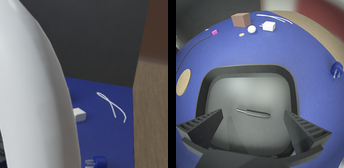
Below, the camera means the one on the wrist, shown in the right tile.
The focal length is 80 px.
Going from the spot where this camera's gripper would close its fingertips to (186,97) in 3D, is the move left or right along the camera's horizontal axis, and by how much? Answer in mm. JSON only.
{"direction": "left", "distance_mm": 197}

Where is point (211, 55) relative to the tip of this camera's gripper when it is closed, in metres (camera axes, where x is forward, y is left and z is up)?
(0.085, 0.139, 0.135)

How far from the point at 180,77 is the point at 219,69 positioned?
224mm

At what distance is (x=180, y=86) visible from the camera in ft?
0.50

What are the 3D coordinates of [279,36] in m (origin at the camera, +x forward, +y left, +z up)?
(0.200, -0.063, 0.152)

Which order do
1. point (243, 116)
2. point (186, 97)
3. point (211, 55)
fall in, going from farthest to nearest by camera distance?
point (211, 55) > point (186, 97) > point (243, 116)

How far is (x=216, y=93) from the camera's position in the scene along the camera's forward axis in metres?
0.13

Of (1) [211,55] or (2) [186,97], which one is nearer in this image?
(2) [186,97]

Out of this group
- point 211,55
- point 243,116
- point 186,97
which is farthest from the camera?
point 211,55

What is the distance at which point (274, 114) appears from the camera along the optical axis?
0.11 meters

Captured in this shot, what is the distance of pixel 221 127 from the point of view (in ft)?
0.35

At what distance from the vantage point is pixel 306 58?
0.16 metres

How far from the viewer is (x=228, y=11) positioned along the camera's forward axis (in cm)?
38.1

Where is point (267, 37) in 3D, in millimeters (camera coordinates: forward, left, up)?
(199, -23, 144)

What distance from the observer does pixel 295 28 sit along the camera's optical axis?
0.743 feet

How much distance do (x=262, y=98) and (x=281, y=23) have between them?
1.062ft

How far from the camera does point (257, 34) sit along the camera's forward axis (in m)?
0.21

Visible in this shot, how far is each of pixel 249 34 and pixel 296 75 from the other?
200mm

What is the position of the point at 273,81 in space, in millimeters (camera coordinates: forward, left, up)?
(135, -24, 4)

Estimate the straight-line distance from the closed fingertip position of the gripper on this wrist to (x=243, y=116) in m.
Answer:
0.02

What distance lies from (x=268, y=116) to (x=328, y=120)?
0.13m

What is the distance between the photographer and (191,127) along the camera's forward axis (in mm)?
39

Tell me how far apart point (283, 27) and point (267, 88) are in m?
0.27

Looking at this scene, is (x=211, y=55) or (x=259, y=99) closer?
(x=259, y=99)

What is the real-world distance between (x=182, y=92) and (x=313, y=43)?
45.2 cm

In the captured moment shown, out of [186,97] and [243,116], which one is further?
[186,97]
